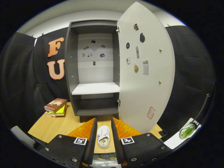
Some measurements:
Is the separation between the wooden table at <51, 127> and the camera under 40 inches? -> yes
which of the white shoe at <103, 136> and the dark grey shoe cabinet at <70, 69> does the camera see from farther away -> I think the dark grey shoe cabinet.
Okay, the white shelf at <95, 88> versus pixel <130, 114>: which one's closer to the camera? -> That's pixel <130, 114>.
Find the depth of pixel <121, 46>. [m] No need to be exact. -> Close to 0.43 metres.
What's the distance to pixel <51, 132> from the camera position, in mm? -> 347 millimetres from the camera.
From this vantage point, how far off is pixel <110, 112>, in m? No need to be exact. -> It's roughly 0.55 metres from the lens.
